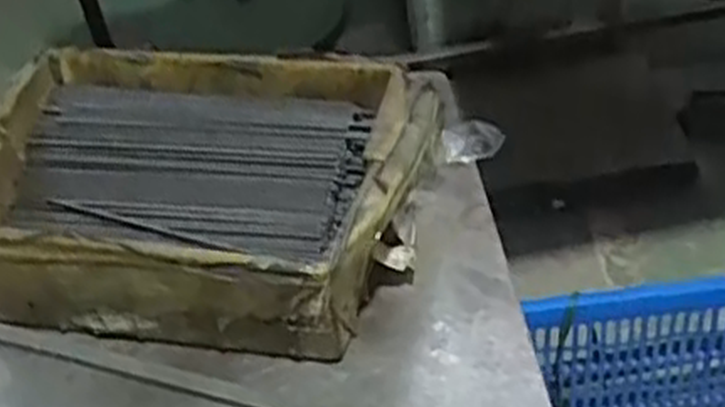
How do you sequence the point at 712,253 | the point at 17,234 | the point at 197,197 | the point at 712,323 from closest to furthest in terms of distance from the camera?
1. the point at 17,234
2. the point at 197,197
3. the point at 712,323
4. the point at 712,253

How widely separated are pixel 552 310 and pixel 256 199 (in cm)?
57.5

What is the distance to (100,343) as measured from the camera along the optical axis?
1.775 feet

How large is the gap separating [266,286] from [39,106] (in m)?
0.247

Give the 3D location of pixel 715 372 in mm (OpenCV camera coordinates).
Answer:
(433, 207, 1187)

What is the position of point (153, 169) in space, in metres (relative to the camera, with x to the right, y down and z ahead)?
(-0.128, -0.021, 0.613)

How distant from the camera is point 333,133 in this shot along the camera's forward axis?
1.928 ft

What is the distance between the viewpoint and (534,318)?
3.568ft

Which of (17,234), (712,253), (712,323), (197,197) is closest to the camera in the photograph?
(17,234)

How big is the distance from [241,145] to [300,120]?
0.039 meters

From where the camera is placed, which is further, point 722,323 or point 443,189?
point 722,323

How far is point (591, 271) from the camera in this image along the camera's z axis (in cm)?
151.4

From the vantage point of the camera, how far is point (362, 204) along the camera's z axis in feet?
1.599

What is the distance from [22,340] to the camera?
0.554 m

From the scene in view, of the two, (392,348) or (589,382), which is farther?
(589,382)

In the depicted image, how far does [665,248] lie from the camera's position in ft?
5.014

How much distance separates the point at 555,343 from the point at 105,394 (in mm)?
695

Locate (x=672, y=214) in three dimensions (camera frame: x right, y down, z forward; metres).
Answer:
(0.541, 0.019, 1.704)

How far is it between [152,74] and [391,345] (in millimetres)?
249

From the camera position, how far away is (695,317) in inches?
44.30

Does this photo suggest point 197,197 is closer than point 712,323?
Yes

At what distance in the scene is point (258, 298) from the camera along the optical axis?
487 millimetres

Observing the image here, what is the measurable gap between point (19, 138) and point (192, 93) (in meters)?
0.109
